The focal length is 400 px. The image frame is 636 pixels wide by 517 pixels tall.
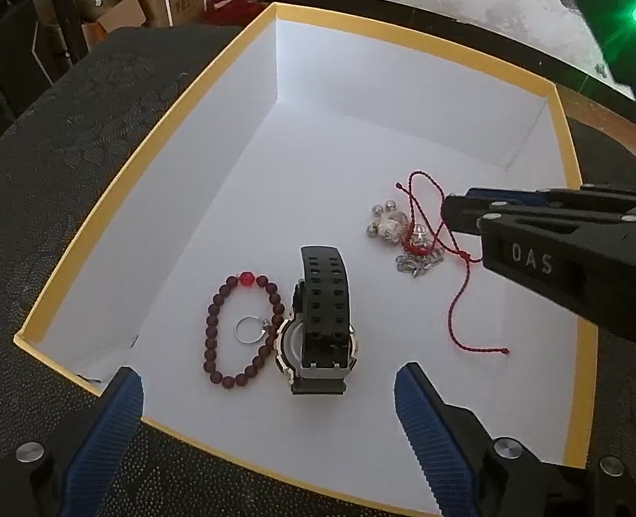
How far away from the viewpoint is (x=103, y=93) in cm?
36.4

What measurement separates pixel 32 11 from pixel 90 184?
2.641 feet

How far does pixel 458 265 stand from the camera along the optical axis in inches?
11.42

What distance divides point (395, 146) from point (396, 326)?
0.171 meters

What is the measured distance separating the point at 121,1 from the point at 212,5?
47.2 centimetres

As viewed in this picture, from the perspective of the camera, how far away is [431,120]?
334mm

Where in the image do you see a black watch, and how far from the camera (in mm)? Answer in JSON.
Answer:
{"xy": [320, 318], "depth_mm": 191}

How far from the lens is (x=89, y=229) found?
0.157 meters

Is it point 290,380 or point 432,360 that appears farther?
point 432,360

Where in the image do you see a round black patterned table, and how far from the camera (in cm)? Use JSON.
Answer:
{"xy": [3, 208], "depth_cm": 27.6}

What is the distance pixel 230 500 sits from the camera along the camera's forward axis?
0.192 metres

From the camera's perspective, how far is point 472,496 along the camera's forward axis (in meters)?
0.064

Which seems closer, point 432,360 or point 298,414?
point 298,414

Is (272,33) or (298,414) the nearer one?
(298,414)

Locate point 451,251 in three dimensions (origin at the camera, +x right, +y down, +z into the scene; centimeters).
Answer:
(10.2, -0.6, 29.1)

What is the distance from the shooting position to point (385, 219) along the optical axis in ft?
0.973

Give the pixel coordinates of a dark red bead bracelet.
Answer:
(221, 332)

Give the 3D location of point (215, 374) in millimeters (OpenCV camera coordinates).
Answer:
(-61, 70, 226)

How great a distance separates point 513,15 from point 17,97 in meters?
1.697

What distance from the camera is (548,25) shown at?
118.4cm
